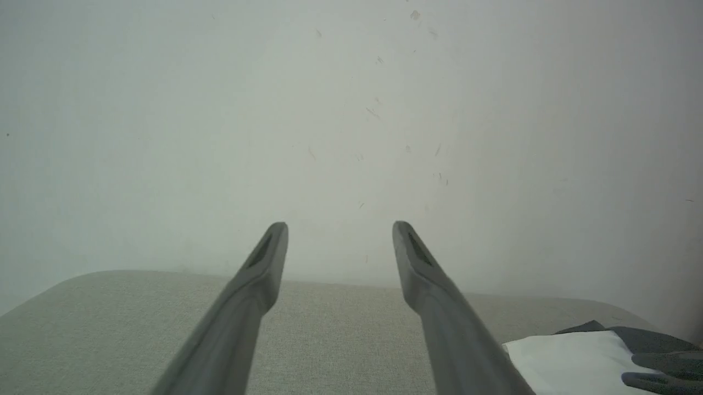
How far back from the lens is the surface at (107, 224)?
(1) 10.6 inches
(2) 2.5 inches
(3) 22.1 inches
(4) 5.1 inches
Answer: 3
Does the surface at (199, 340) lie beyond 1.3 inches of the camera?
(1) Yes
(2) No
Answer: 1
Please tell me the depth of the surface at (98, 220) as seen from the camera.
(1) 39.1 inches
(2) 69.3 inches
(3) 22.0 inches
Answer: 3
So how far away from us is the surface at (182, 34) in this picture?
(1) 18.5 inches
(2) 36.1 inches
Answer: 1
